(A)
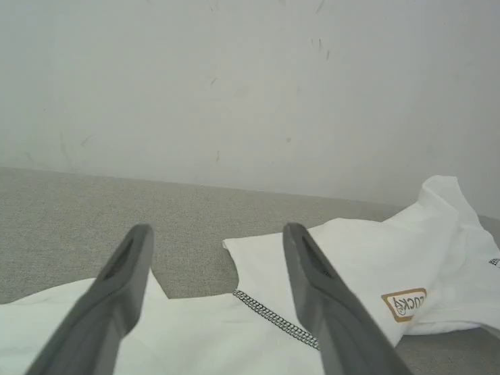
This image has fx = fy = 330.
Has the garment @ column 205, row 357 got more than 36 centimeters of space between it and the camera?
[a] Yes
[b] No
[b] No
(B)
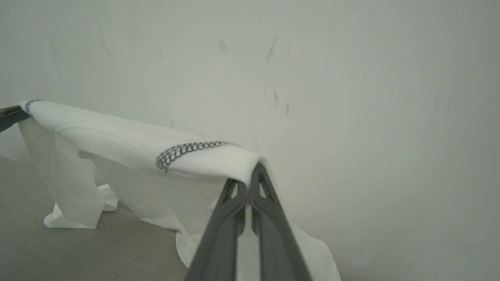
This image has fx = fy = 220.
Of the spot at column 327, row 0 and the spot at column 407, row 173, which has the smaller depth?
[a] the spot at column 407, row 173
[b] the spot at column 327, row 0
[b] the spot at column 327, row 0
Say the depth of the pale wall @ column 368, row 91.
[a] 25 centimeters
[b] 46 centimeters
[a] 25 centimeters
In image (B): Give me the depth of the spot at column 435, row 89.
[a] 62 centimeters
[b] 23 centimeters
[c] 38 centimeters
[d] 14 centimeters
[b] 23 centimeters
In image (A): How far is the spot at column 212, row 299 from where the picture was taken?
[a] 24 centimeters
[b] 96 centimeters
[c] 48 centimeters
[a] 24 centimeters
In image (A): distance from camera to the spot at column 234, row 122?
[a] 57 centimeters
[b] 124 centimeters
[a] 57 centimeters
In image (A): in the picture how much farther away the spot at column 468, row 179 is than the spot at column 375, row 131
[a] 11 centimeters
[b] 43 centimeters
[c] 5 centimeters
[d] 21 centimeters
[a] 11 centimeters
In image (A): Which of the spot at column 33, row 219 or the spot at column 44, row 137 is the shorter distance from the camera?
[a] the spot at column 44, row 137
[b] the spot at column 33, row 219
[b] the spot at column 33, row 219
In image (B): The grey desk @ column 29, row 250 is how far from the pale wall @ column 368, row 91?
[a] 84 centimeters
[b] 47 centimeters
[b] 47 centimeters
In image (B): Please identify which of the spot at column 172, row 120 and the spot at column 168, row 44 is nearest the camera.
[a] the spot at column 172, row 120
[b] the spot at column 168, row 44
[b] the spot at column 168, row 44
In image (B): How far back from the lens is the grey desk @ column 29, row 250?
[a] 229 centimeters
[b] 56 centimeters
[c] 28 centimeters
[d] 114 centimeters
[c] 28 centimeters
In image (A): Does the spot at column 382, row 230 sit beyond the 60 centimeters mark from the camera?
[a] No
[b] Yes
[a] No
